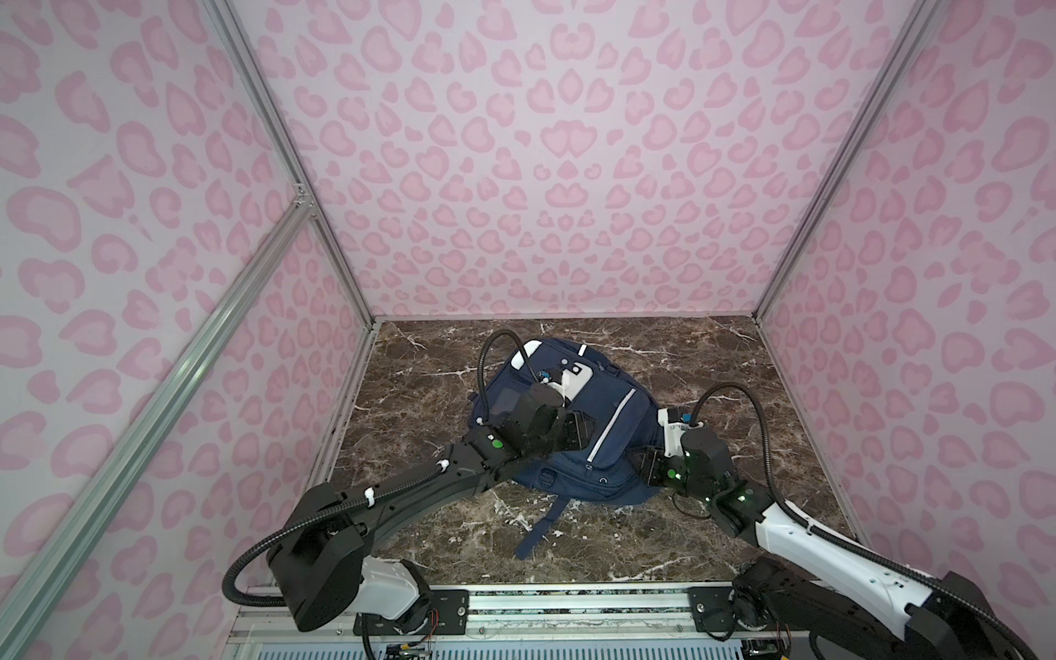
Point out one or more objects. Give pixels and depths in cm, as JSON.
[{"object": "aluminium diagonal frame bar", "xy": [130, 450], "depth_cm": 53.3}]
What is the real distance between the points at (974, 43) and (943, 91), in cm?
6.6
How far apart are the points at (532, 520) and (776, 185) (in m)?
0.938
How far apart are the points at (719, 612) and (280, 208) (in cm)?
118.6
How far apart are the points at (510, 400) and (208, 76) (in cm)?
79.9
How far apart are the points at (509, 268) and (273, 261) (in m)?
0.553
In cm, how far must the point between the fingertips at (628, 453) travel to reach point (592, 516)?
15.8
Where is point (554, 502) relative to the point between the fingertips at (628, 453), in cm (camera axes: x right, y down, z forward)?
-14.9, 11.7, 4.7
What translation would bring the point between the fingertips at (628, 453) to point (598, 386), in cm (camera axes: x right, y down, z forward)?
-4.0, -12.2, 15.0
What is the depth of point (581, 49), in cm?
77.1
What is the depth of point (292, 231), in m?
0.855
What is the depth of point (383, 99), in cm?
82.5
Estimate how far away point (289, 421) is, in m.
0.919
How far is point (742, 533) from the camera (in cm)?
60.5
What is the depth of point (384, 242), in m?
1.073
